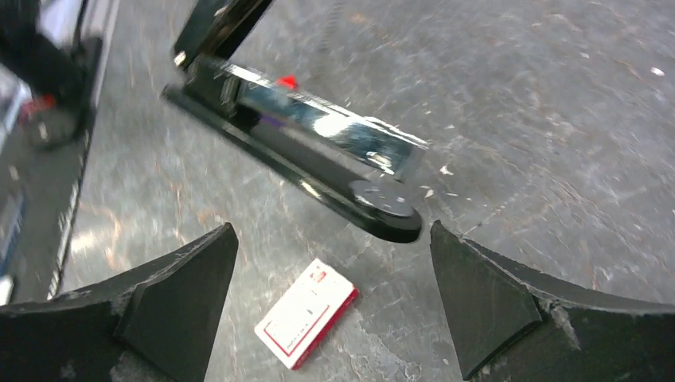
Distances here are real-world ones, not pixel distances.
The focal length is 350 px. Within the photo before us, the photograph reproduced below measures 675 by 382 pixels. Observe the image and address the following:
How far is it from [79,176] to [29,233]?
7.2cm

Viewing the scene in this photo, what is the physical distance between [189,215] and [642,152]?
14.91 inches

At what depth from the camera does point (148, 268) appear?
0.09 m

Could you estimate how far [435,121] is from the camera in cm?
31.5

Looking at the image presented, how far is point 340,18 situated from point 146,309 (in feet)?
1.38

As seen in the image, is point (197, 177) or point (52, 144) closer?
point (197, 177)

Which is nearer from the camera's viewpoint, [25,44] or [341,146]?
[341,146]

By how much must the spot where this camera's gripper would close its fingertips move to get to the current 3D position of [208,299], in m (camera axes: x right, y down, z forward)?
(-0.042, 0.020, -0.033)

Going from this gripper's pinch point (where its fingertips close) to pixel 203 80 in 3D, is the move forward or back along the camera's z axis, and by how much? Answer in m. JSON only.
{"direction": "forward", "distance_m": 0.022}

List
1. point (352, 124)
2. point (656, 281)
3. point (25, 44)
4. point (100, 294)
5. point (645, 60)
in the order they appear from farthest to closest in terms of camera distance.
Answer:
point (25, 44)
point (645, 60)
point (656, 281)
point (352, 124)
point (100, 294)

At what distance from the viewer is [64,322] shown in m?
0.06

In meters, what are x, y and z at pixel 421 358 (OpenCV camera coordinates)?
(0.056, 0.109, 0.224)

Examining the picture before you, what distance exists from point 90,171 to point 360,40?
0.33 meters

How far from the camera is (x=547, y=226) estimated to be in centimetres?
24.9

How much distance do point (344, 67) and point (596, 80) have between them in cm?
23.6

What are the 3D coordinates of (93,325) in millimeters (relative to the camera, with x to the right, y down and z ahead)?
(-44, 24, 62)

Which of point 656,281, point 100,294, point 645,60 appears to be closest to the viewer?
point 100,294

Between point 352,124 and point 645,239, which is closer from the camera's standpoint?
point 352,124

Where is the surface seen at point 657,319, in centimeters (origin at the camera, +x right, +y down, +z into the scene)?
(4.2, 1.7, 4.5)

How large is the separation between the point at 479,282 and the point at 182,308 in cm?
8.5

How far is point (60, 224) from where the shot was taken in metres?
0.34

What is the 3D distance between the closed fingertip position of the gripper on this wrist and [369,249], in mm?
125

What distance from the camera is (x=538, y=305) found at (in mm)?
71

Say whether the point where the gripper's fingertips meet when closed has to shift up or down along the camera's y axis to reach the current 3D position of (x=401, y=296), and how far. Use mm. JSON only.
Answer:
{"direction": "down", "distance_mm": 58}

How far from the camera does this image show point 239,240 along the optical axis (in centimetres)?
29.5

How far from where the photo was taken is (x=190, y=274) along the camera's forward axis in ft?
0.34

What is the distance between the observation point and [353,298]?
0.815 feet
